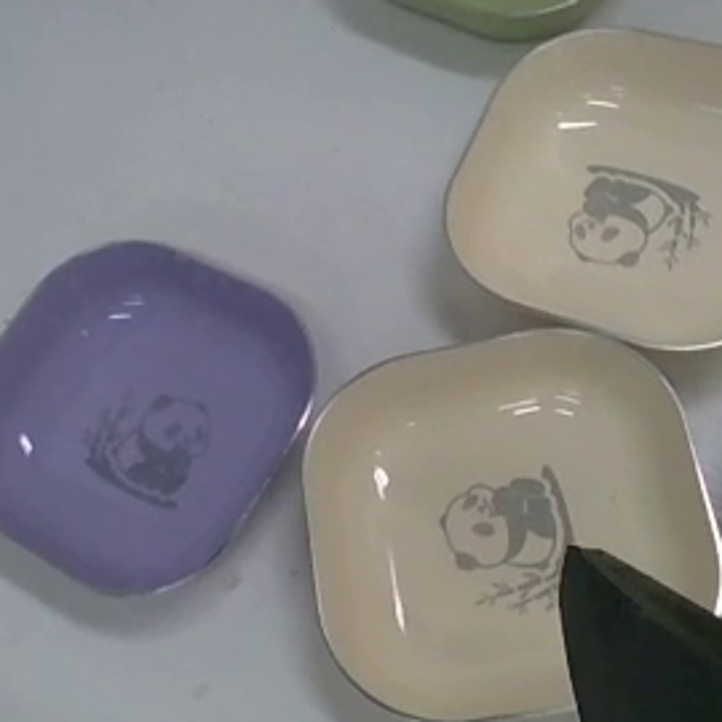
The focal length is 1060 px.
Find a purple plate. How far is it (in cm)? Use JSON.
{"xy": [132, 415], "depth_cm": 46.7}
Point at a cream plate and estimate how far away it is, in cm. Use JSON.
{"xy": [488, 455], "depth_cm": 42.6}
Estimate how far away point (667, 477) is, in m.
0.399
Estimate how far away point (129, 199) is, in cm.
51.6
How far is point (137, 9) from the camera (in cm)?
56.5
